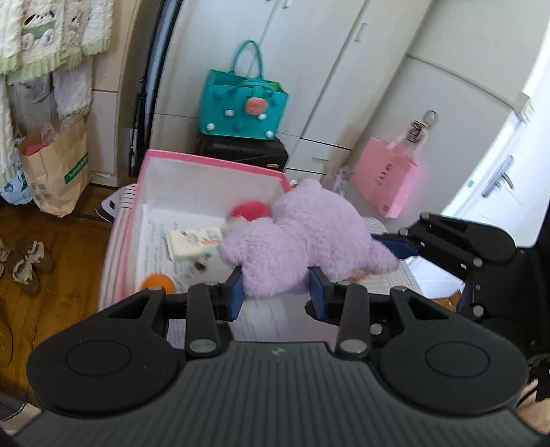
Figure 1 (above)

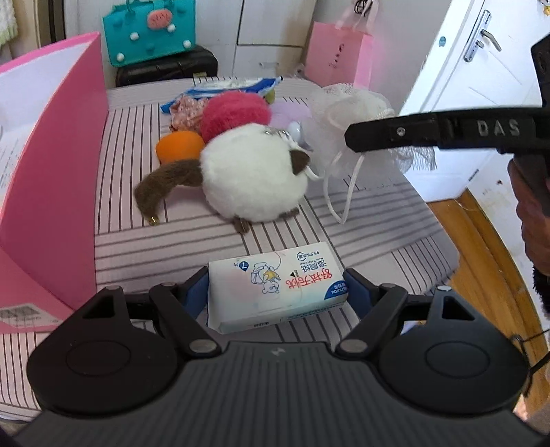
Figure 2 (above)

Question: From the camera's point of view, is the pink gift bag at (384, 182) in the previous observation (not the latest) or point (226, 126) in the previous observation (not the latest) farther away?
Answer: The pink gift bag at (384, 182) in the previous observation (not the latest)

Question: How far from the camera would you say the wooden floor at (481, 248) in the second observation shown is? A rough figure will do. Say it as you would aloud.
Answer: One hundred twenty centimetres

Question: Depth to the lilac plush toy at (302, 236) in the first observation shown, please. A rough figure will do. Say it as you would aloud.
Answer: Sixteen centimetres

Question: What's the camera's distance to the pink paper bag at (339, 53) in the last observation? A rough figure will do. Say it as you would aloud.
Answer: Seventy-eight centimetres

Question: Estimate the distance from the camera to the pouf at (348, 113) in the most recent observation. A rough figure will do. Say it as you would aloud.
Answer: Fifteen centimetres

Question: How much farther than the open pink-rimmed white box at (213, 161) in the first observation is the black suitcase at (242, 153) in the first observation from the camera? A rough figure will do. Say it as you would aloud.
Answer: Fifty-seven centimetres

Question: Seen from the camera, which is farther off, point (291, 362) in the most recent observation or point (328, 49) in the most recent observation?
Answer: Point (328, 49) in the most recent observation

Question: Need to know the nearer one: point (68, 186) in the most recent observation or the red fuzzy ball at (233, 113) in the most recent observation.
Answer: Point (68, 186) in the most recent observation

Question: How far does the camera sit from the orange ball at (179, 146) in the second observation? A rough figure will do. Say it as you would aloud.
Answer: Twenty centimetres

